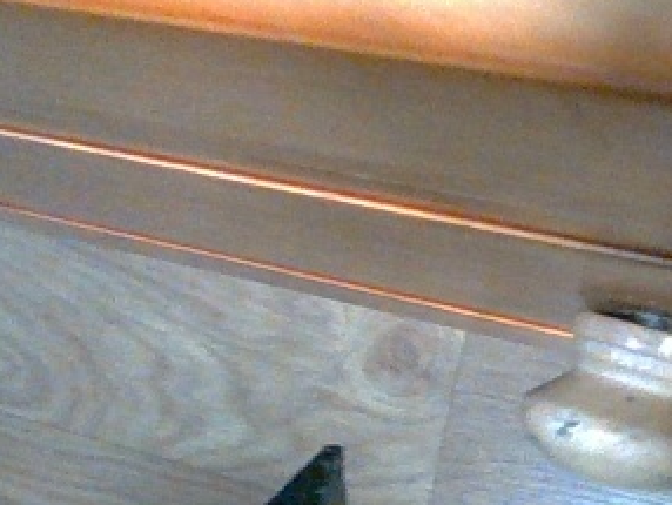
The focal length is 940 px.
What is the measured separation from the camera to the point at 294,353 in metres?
0.486

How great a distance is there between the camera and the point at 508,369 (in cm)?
44.1

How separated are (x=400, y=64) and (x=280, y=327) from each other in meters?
0.430

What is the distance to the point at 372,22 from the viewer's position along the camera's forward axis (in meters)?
0.065

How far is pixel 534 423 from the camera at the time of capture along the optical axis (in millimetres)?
116

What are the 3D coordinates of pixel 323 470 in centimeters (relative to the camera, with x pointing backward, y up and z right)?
(-9.8, -2.3, -0.1)

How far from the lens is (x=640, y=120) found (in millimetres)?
64

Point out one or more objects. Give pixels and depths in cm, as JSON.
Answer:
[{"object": "round knob", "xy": [621, 402], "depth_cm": 11.0}]

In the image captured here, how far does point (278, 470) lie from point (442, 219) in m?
0.384

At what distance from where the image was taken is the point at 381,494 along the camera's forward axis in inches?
17.77

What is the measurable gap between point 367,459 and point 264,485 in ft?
0.182

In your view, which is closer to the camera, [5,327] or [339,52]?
[339,52]

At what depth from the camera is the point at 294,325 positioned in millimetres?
491

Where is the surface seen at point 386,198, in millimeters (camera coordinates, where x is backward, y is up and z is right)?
(-109, 6, 6)

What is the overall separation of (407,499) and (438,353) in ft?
0.232

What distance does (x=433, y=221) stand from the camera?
0.112 m
